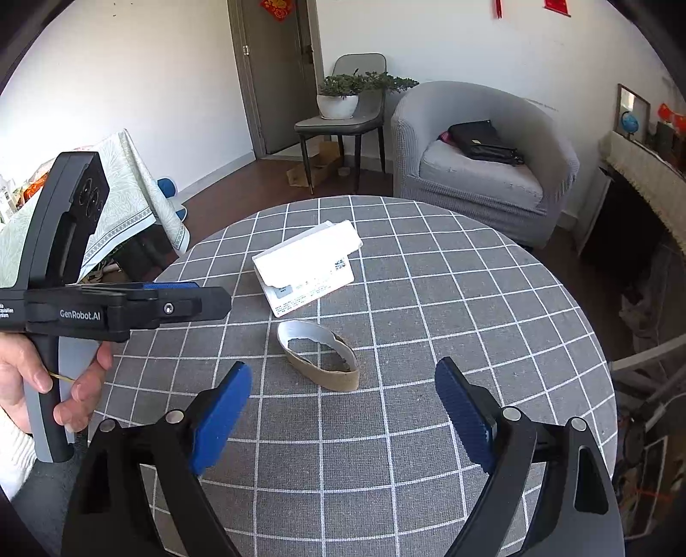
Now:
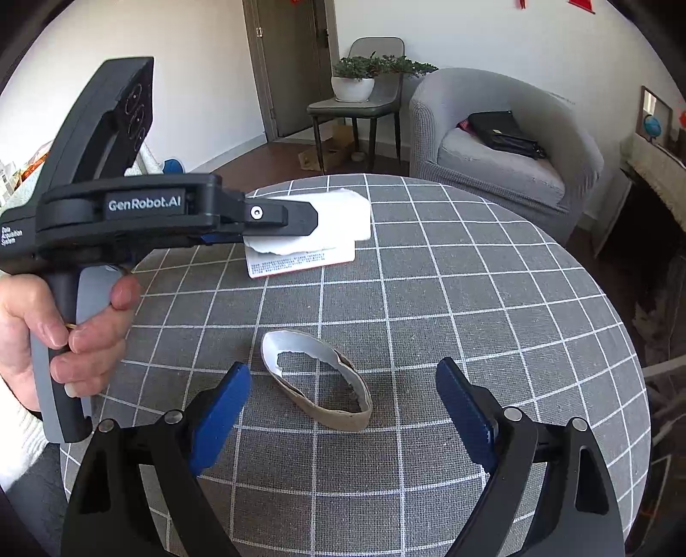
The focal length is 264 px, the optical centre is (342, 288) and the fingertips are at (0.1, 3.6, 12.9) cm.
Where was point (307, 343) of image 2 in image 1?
[311, 329]
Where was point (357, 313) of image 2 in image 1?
[347, 308]
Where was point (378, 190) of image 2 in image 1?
[361, 210]
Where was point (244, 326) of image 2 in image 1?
[259, 322]
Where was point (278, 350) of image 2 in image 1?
[288, 337]
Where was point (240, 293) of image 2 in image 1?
[253, 298]
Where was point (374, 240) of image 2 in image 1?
[358, 252]
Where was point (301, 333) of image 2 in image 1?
[305, 322]
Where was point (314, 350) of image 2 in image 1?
[316, 334]
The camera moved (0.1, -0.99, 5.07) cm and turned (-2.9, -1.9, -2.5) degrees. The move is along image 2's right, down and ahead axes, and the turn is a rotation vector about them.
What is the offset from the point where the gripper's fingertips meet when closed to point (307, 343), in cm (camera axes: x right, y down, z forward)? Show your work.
Match in image 1: (311, 329)
Lens distortion: small
Corrected for the turn = (311, 329) rotated by (2.9, 1.9, 2.5) degrees = (319, 314)
Parallax in y = 314 - 343 = -29 px
Pixels from centre = 314 - 288 = 26 px
Depth = (focal length * move down - pixels from centre * move ahead) / parallax = (264 * (-0.99) - 26 * 5.07) / (-29) = (-261.36 - 131.82) / (-29) = -393.18 / (-29) = 13.6 cm
Right of the camera = (x - centre x) * depth / focal length = (307 - 342) * 13.6 / 264 = -1.8 cm
Down from the camera = (y - centre y) * depth / focal length = (343 - 288) * 13.6 / 264 = 2.8 cm
From the fingertips = (right, down, depth) - fingertips = (-1.8, 2.8, 13.6) - (0.1, 3.6, 12.9) = (-1.9, -0.8, 0.7) cm
Is that point where the fingertips would close? maybe
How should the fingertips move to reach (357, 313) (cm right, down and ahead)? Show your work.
Match in image 1: (347, 308)
Lens distortion: small
Corrected for the turn = (347, 308) rotated by (2.9, 1.9, 2.5) degrees = (355, 295)
Parallax in y = 295 - 313 = -18 px
Pixels from centre = 295 - 288 = 7 px
Depth = (focal length * move down - pixels from centre * move ahead) / parallax = (264 * (-0.99) - 7 * 5.07) / (-18) = (-261.36 - 35.49) / (-18) = -296.85 / (-18) = 16.5 cm
Right of the camera = (x - centre x) * depth / focal length = (357 - 342) * 16.5 / 264 = 0.9 cm
Down from the camera = (y - centre y) * depth / focal length = (313 - 288) * 16.5 / 264 = 1.6 cm
From the fingertips = (right, down, depth) - fingertips = (0.9, 1.6, 16.5) - (0.1, 3.6, 12.9) = (0.8, -2.0, 3.6) cm
Is that point where the fingertips would close? no
